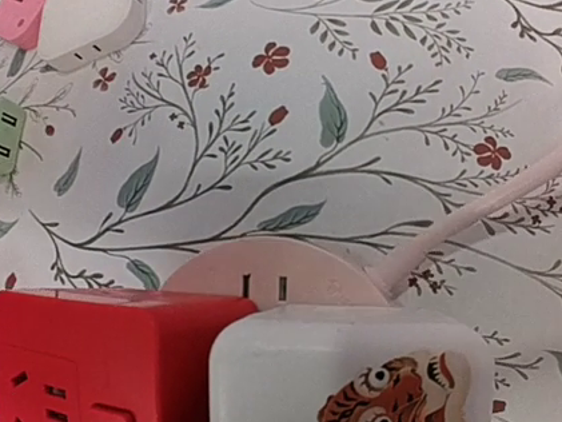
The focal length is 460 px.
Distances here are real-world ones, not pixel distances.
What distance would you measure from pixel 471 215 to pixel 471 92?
0.052m

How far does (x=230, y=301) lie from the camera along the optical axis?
12.6 cm

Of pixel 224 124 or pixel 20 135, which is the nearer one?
pixel 224 124

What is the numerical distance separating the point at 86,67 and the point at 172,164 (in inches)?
3.47

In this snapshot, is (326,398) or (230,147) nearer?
(326,398)

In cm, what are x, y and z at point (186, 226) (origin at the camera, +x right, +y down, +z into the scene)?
(-4.1, 0.7, 19.5)

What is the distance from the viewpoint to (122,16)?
21.0 centimetres

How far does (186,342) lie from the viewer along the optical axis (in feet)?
0.318

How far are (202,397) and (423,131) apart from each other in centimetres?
13.1

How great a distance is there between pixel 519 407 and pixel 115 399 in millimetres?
143

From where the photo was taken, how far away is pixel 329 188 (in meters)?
0.181

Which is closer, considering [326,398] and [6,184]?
[326,398]

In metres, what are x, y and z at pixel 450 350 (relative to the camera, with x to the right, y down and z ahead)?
(0.030, 0.025, 0.075)

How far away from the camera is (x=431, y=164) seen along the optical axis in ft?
0.565

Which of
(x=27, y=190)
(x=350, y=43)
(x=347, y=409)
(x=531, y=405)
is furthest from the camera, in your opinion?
(x=27, y=190)

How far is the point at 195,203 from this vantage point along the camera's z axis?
7.71 inches

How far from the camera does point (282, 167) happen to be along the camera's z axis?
0.618ft

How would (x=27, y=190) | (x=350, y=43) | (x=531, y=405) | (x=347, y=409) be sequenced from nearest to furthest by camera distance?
(x=347, y=409), (x=531, y=405), (x=350, y=43), (x=27, y=190)

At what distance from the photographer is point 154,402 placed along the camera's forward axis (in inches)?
3.38

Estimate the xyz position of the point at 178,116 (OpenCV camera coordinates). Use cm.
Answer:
(-4.8, -4.4, 20.7)

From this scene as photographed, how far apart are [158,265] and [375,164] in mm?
103

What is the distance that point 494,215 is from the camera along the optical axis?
162 millimetres
